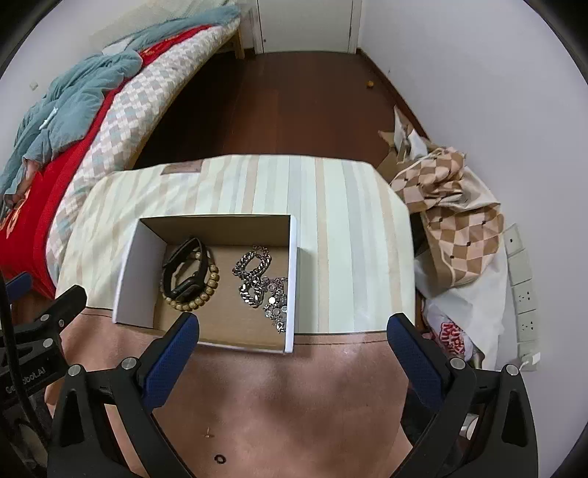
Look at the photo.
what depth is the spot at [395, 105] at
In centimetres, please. 110.4 centimetres, roughly.
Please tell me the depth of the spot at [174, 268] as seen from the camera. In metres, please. It's about 0.246 metres away.
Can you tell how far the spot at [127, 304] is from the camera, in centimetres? Depth: 18.9 centimetres.
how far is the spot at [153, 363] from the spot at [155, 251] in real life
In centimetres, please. Around 22.3 centimetres.
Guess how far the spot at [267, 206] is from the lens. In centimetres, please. 29.2 centimetres, roughly.
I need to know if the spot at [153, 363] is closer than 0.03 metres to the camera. No
